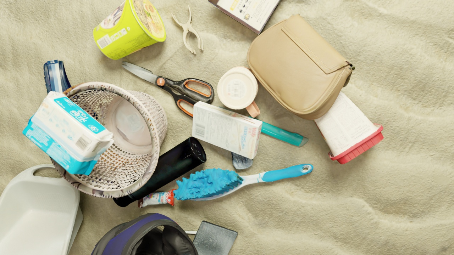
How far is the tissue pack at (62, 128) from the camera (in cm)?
57.0
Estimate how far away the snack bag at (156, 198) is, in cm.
81.3
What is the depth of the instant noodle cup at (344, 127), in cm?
67.8
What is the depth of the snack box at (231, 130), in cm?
71.4
